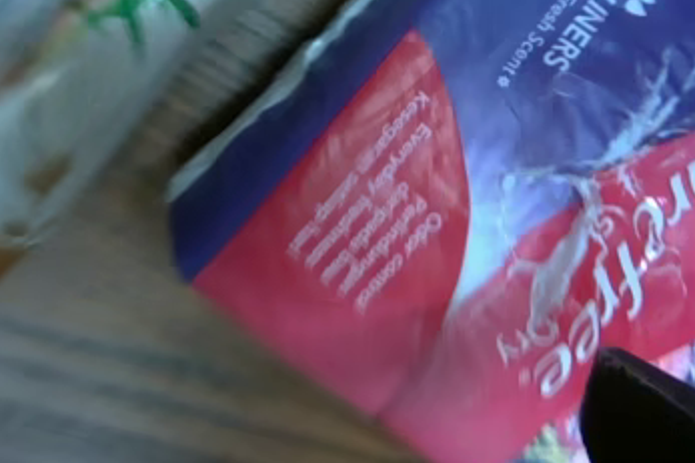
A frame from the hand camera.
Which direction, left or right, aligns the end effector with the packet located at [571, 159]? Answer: right
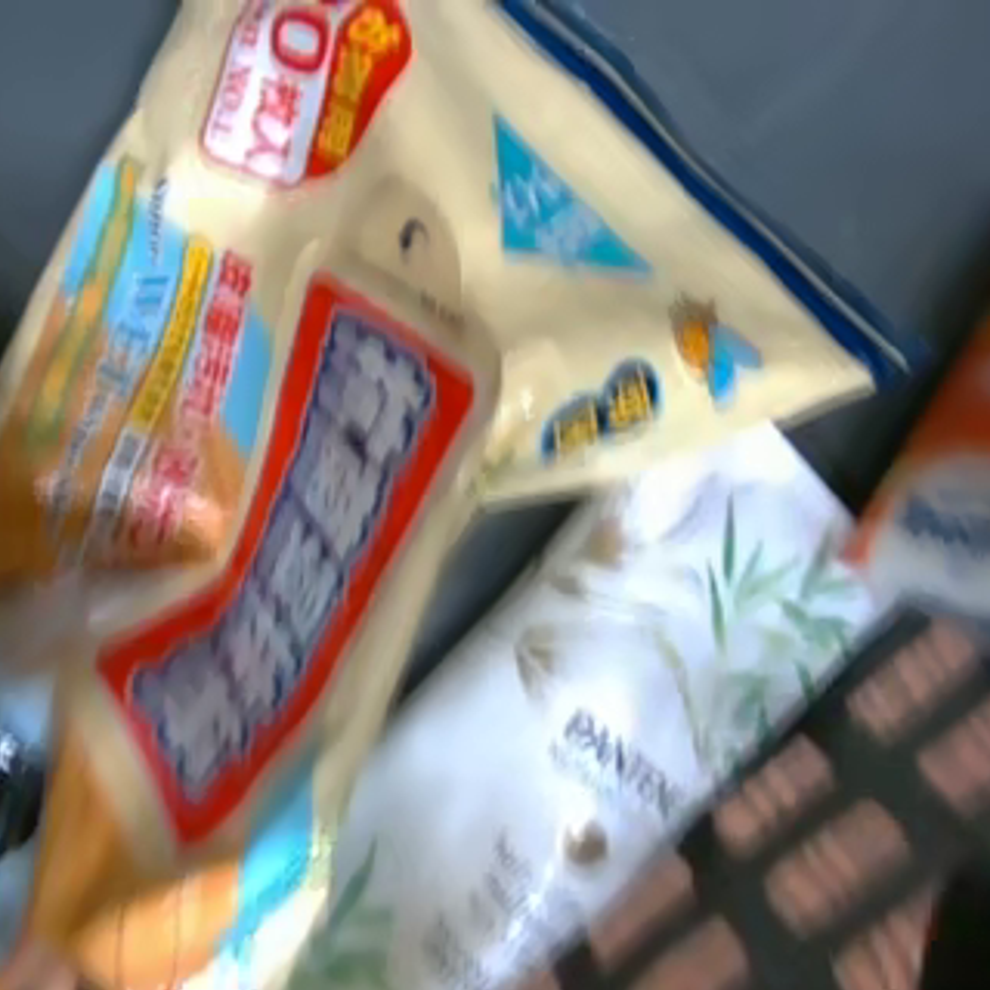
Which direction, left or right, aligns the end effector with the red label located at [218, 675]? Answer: left
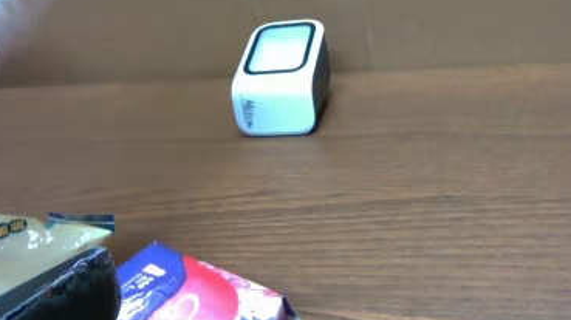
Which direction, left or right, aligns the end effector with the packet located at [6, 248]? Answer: left
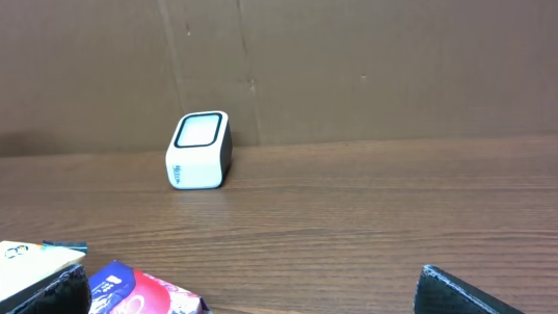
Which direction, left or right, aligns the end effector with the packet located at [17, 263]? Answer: left
